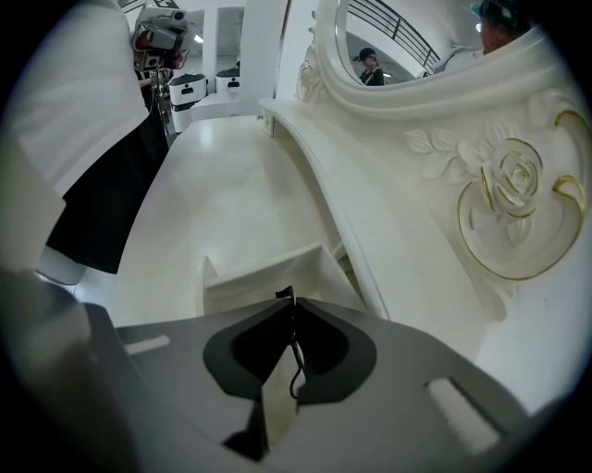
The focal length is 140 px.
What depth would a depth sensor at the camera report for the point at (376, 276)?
About 3.5 inches.
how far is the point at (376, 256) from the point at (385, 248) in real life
approx 0.5 inches
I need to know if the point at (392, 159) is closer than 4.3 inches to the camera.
Nope
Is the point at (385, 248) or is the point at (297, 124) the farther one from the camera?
The point at (297, 124) is more distant.
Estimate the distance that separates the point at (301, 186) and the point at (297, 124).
~5.1 inches
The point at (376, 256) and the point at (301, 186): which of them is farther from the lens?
It's the point at (301, 186).
